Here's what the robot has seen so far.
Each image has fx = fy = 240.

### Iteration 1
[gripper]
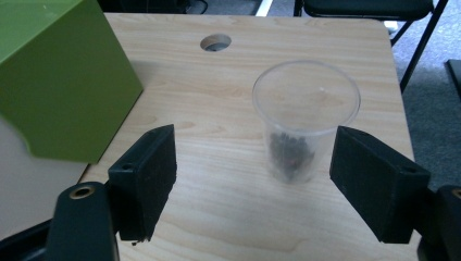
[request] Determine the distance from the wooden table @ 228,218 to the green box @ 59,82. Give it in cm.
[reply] Around 18.9 centimeters.
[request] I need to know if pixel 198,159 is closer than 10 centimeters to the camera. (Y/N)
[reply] N

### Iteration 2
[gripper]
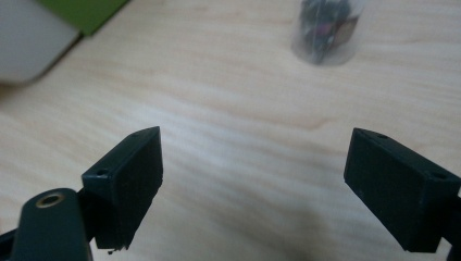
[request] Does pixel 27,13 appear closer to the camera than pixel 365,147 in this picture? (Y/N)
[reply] N
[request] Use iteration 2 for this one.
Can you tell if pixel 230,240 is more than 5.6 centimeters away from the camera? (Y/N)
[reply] Y
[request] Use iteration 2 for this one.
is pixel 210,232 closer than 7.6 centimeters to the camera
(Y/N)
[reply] N
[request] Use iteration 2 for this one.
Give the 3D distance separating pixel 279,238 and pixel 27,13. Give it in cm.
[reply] Approximately 22.9 centimeters.
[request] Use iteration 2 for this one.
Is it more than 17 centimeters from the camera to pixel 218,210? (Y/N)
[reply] N
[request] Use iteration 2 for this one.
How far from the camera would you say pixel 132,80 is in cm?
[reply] Somewhere near 18.3 centimeters.
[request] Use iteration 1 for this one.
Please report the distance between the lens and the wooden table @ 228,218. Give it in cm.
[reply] The depth is 20.8 centimeters.
